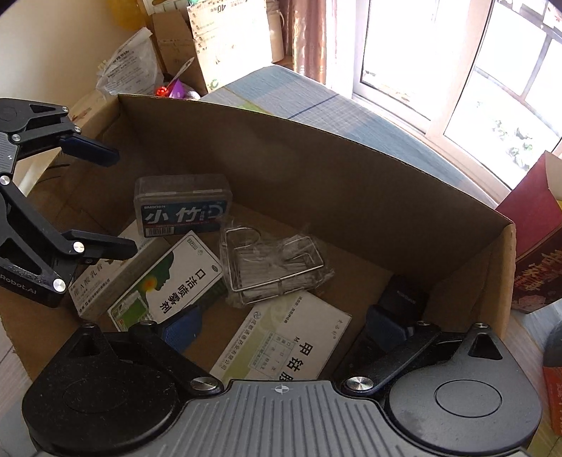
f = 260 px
Operator: how far away is the long pale carton seen at column 100, row 285 from the camera in this shot
Robot: 8.5in.
Operator: Please determine how far apart pixel column 80, row 279 and pixel column 494, row 286 are.
Robot: 13.6in.
Operator: white medicine box visible? Reply YES or NO.
Robot: YES.
